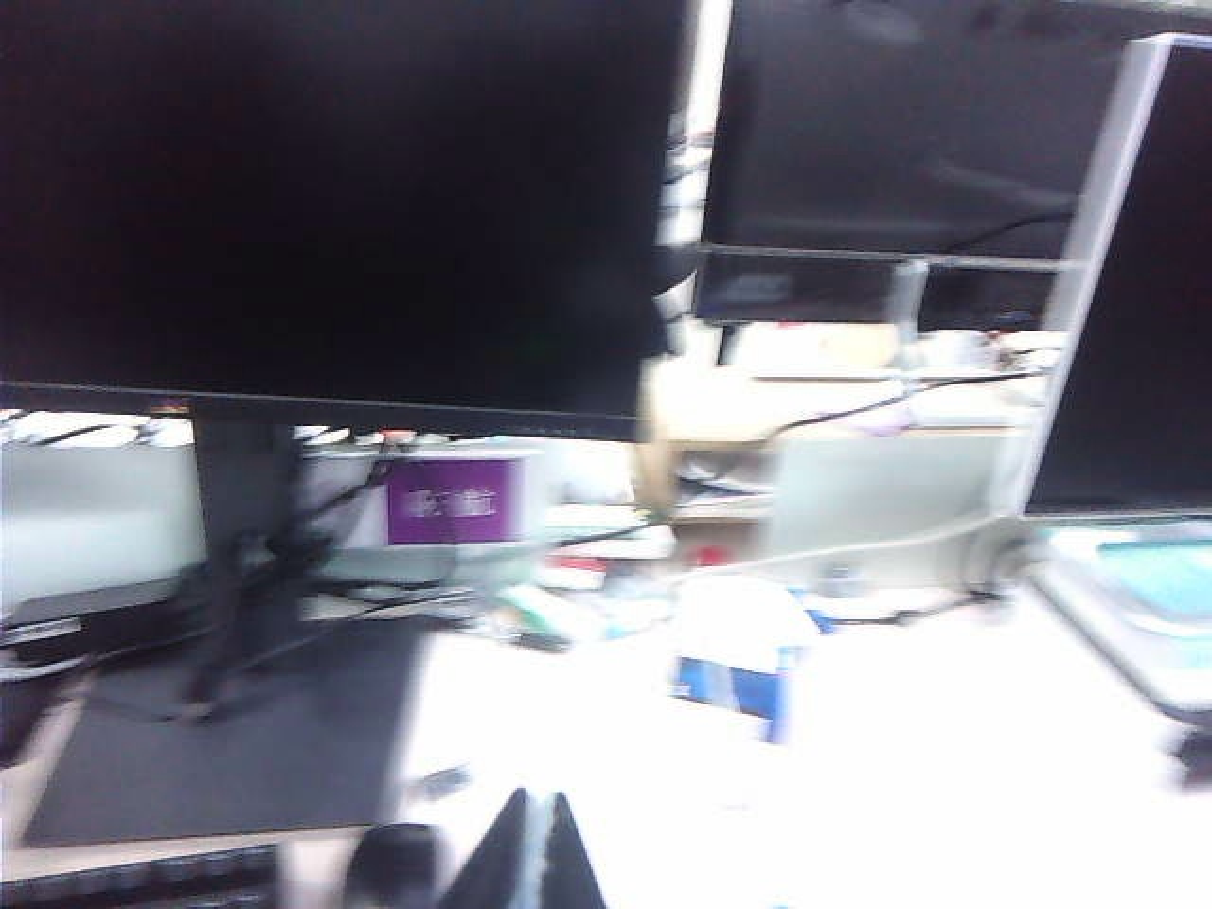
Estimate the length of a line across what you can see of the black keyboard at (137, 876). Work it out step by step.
Physical size ≈ 11.8 cm
Opposite edges: (50, 876), (277, 876)
Size in pixels = 277 − 50 = 227 px
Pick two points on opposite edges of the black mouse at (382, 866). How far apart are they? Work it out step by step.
Physical size ≈ 4.8 cm
Opposite edges: (349, 866), (434, 866)
Size in pixels = 434 − 349 = 85 px
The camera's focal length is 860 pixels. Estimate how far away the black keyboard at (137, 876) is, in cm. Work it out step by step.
Distance from the camera = focal length × physical size / size in pixels = 860 × 11.8 / 227 = 44.7 cm
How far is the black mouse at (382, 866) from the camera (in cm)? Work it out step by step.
Distance from the camera = focal length × physical size / size in pixels = 860 × 4.8 / 85 = 48.6 cm
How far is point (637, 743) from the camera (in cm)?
64.3
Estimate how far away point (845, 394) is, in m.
0.949
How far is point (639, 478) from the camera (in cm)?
89.5
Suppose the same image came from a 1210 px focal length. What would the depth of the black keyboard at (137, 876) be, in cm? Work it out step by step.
Distance from the camera = focal length × physical size / size in pixels = 1210 × 11.8 / 227 = 62.9 cm
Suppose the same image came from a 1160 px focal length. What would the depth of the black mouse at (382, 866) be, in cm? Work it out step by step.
Distance from the camera = focal length × physical size / size in pixels = 1160 × 4.8 / 85 = 65.5 cm
